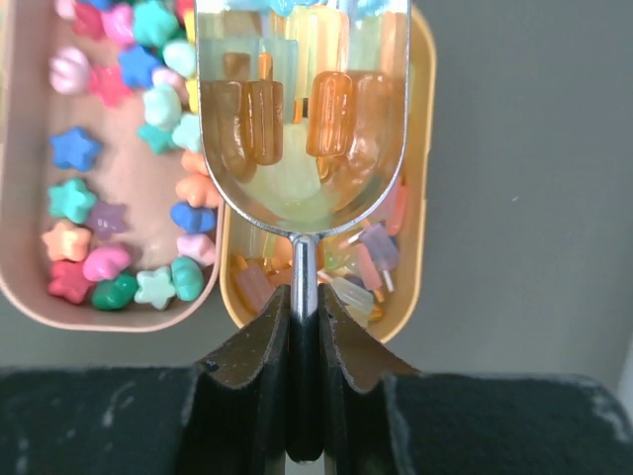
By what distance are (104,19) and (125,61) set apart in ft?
0.071

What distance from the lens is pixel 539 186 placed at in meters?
0.266

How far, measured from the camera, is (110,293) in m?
0.200

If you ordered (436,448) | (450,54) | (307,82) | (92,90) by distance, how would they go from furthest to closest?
(450,54) > (92,90) > (307,82) > (436,448)

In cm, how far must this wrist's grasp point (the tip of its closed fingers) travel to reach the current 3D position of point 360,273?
8.3

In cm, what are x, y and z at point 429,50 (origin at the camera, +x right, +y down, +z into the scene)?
(6.3, -10.6, 21.5)

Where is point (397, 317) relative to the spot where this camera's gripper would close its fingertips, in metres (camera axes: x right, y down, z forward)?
(0.047, 0.021, 0.059)

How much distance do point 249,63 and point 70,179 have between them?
153 mm

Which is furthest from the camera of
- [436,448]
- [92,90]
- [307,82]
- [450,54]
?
[450,54]

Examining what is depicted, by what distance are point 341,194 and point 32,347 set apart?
21.2cm

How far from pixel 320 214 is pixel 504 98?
0.218 m

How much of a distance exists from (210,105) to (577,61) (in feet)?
0.934

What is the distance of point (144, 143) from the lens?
0.712ft

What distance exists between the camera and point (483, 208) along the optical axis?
259 mm

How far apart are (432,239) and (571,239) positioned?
105mm

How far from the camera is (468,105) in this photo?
257 mm

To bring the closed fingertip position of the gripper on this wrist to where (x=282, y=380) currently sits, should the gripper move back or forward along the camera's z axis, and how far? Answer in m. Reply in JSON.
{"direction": "back", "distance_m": 0.056}

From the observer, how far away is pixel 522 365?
266mm

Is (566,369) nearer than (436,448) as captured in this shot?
No

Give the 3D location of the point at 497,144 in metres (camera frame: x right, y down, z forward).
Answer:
(0.123, -0.065, 0.260)

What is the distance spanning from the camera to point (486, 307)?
0.260m

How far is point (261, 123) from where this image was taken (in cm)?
10.4

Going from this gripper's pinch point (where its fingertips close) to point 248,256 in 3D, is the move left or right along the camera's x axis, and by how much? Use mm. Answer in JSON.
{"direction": "left", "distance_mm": 34}

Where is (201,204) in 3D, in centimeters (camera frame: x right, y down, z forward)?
(-6.3, -2.0, 21.1)

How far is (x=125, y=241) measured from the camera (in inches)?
8.28

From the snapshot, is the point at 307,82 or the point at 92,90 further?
the point at 92,90

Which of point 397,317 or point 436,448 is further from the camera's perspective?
point 397,317
